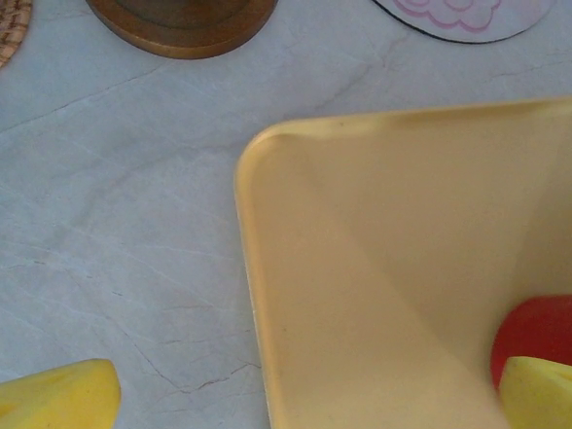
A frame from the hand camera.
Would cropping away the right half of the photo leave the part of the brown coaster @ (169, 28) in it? yes
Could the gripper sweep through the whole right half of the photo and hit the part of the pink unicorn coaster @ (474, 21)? yes
